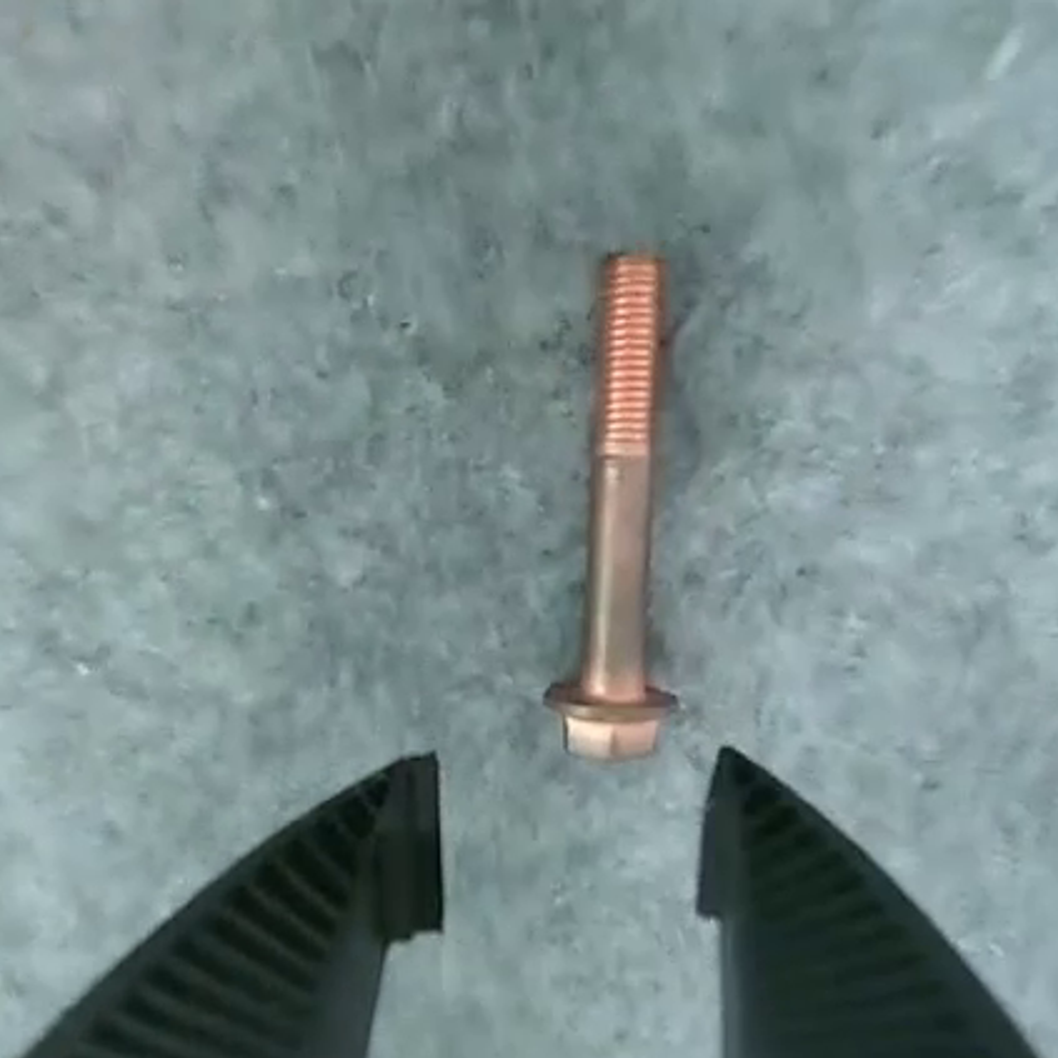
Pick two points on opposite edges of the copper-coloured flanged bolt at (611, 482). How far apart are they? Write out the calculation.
Real size ≈ 7.5 cm
Edge pixels: (611, 256), (611, 756)
Size in the image = 756 − 256 = 500 px
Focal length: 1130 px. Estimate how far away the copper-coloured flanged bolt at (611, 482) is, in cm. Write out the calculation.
Depth = focal length × real size ÷ size in the image = 1130 × 7.5 ÷ 500 = 16.9 cm
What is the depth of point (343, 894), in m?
0.11
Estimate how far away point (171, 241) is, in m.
0.17
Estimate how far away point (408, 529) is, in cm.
17.7
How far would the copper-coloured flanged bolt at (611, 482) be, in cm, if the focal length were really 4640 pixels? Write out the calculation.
Depth = focal length × real size ÷ size in the image = 4640 × 7.5 ÷ 500 = 69.6 cm
